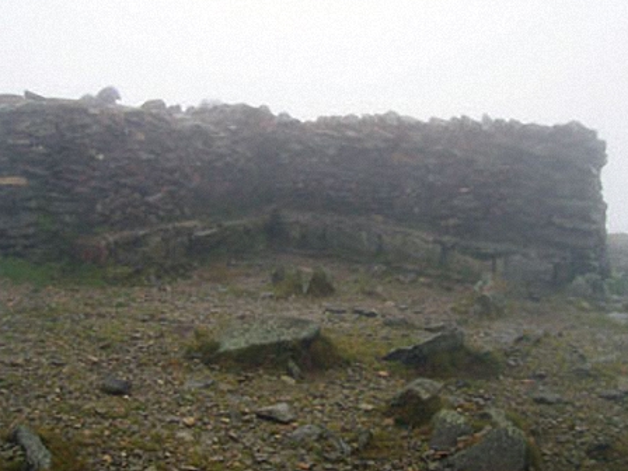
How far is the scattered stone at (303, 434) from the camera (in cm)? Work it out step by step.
Edges: (287, 437), (323, 431)
Actual size ≈ 34.5 cm
Size in pixels = √((323 − 287)² + (437 − 431)²) = 36 px
Focal length ≈ 640 px
Distance from the camera = focal length × actual size / size in pixels = 640 × 34.5 / 36 = 613.3 cm
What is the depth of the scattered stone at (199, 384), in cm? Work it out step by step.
Edges: (184, 386), (214, 383)
Actual size ≈ 33.7 cm
Size in pixels = √((214 − 184)² + (386 − 383)²) = 30 px
Distance from the camera = focal length × actual size / size in pixels = 640 × 33.7 / 30 = 718.9 cm
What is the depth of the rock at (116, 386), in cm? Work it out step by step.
Edges: (100, 384), (131, 388)
Actual size ≈ 33.1 cm
Size in pixels = √((131 − 100)² + (388 − 384)²) = 31 px
Distance from the camera = focal length × actual size / size in pixels = 640 × 33.1 / 31 = 683.4 cm
